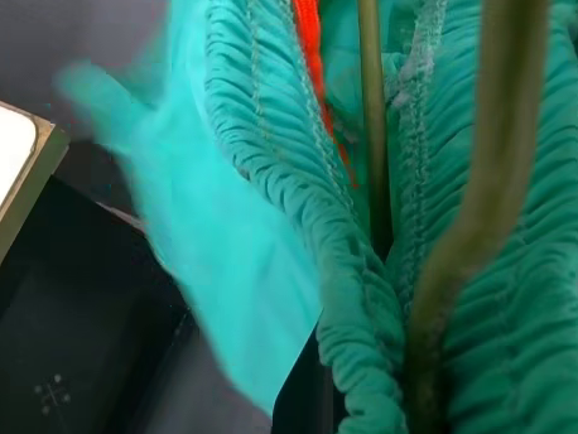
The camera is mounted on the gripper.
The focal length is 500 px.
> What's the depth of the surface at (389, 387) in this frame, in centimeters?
6.1 cm.
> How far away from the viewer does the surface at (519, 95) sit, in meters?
0.070 m.
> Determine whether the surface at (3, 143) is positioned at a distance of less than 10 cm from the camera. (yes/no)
No.
